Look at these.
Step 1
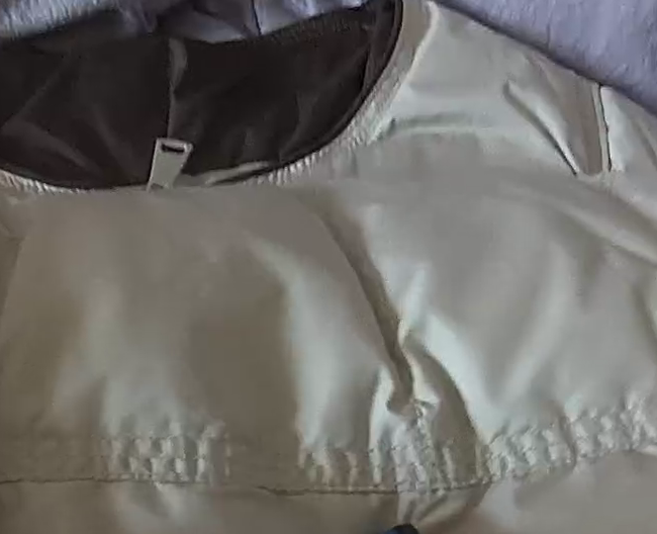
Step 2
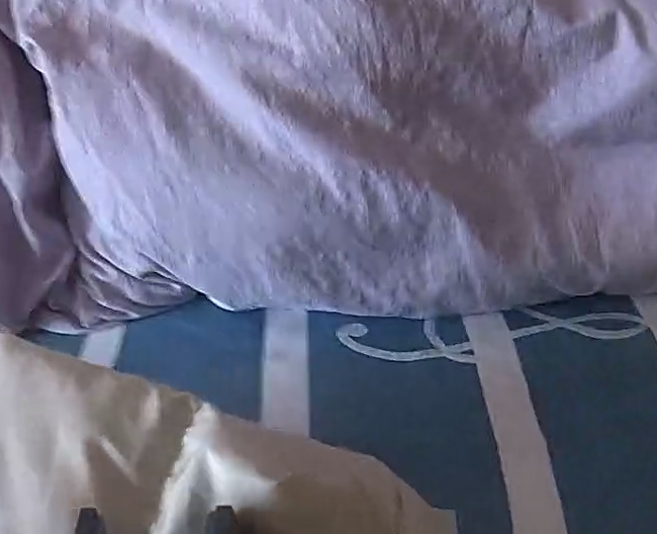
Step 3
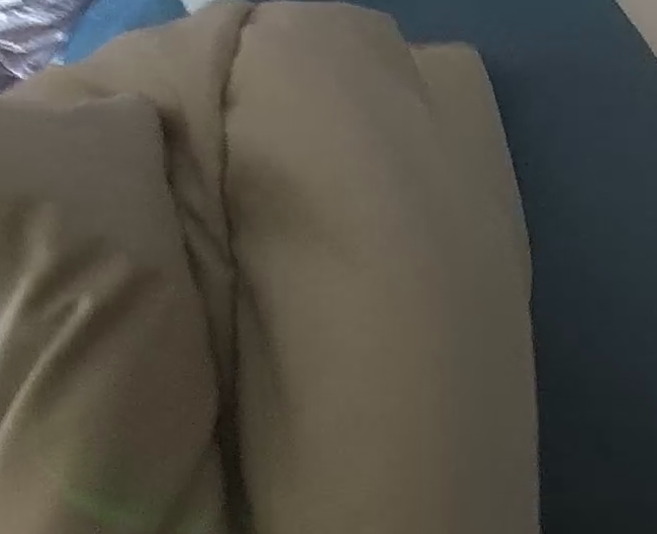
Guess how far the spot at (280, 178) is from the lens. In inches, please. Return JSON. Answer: {"estimate_in": 3.6}
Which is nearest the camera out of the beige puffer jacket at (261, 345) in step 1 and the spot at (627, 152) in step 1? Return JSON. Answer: {"estimate": "beige puffer jacket at (261, 345) in step 1"}
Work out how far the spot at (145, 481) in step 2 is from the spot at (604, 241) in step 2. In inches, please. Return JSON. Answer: {"estimate_in": 13.3}
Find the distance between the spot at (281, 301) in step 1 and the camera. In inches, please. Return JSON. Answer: {"estimate_in": 5.2}
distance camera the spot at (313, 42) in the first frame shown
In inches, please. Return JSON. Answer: {"estimate_in": 9.2}
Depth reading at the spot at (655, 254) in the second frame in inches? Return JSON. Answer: {"estimate_in": 14.7}
